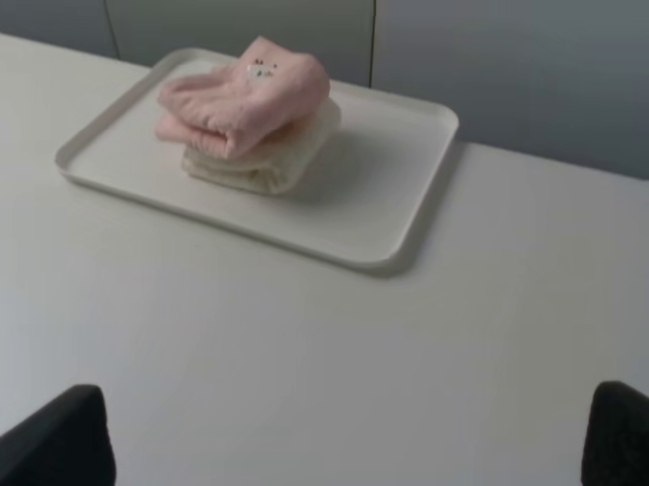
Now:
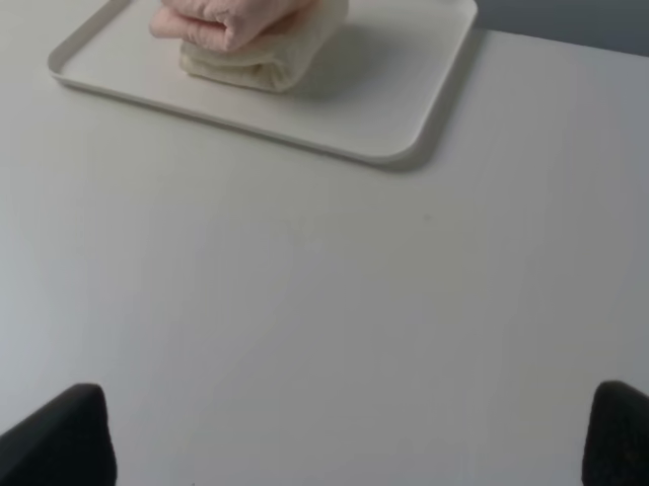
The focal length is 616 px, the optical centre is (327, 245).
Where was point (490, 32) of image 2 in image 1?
[470, 145]
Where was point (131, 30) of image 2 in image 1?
[137, 130]
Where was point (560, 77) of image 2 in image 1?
[534, 191]
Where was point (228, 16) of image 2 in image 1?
[230, 129]
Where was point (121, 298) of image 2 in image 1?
[113, 396]
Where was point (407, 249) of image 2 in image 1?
[389, 355]
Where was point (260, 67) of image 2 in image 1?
[257, 172]
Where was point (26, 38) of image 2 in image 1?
[36, 133]
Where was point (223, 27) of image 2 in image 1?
[225, 138]
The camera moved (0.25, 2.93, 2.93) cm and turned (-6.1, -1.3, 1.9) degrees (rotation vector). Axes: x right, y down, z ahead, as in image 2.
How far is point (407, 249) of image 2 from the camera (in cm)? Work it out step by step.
In image 1: (389, 355)
Lens distortion: small
Corrected for the turn = (389, 355) rotated by (6.1, 1.3, -1.9) degrees = (405, 286)
Shift in y = 286 - 249 = 37 px
Pixels from centre = 286 - 245 = 41 px
Depth = (focal length × move down - pixels from centre × move ahead) / shift = (616 × 2.93 - 41 × 2.93) / 37 = (1804.88 - 120.13) / 37 = 1684.75 / 37 = 45.5 cm
